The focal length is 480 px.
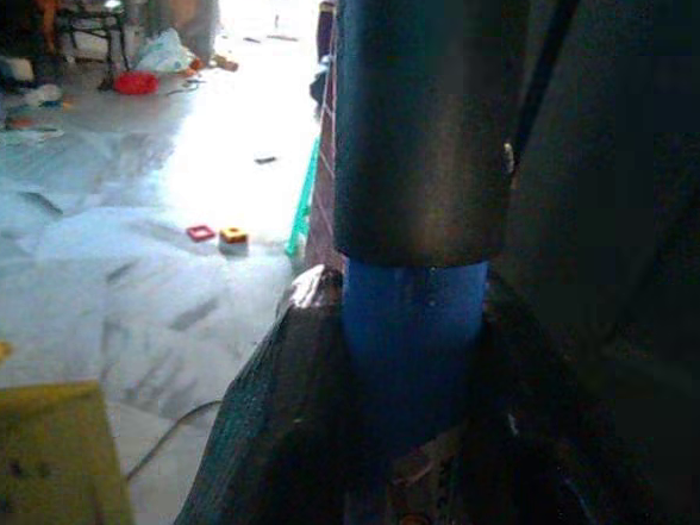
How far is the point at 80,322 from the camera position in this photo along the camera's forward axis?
1121 millimetres

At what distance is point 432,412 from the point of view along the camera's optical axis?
0.071m

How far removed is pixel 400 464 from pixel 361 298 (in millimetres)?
27

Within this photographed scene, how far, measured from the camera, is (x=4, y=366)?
0.992m

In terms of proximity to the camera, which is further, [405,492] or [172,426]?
[172,426]

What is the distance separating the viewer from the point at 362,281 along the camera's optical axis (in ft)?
0.221

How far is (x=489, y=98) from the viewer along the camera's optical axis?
2.37 inches

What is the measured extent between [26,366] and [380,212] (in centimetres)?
117.4

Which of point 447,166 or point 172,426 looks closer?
point 447,166

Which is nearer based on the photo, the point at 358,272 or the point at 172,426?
the point at 358,272

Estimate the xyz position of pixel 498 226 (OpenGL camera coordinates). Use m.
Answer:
(0.020, 0.005, -0.066)

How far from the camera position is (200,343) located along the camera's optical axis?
1.113 metres

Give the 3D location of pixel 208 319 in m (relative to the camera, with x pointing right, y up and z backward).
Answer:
(-0.344, -0.139, -1.182)

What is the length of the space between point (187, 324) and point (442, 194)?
117.8 centimetres

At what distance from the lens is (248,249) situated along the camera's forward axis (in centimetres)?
144.9

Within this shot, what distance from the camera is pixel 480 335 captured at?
0.072m

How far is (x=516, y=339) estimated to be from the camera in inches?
2.70

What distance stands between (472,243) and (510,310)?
0.019m

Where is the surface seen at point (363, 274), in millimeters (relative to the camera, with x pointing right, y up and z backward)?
(2, -2, -67)

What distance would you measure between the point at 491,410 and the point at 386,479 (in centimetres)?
2.1

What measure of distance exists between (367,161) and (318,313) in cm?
2.6
